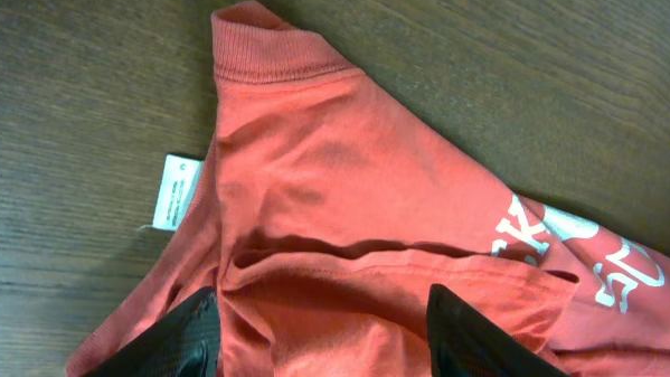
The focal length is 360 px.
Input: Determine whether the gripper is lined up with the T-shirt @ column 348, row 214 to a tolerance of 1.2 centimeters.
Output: No
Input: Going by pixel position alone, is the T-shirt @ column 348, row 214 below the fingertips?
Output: No
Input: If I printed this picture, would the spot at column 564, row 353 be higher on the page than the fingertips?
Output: No
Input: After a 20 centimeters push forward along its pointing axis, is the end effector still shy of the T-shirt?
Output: No
